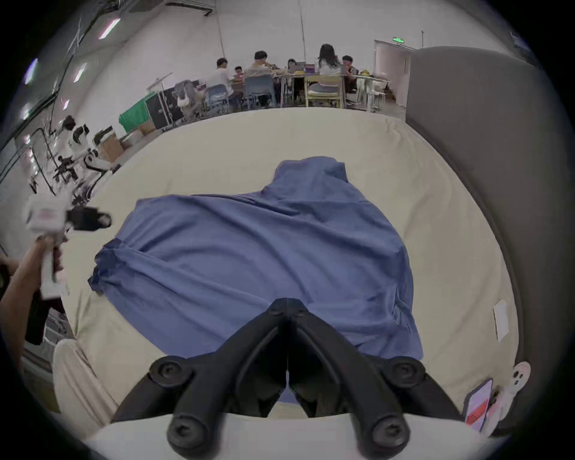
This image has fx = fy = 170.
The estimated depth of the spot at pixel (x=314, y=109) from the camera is 86.5 cm.
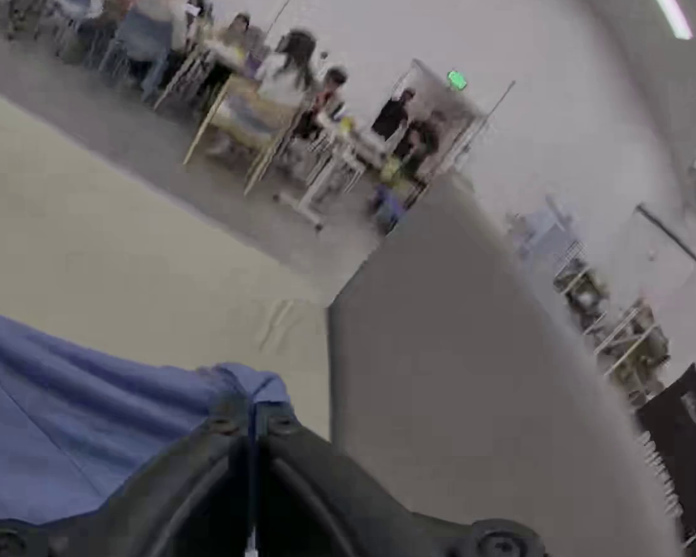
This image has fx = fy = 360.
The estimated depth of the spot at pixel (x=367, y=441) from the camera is 64.8 cm.
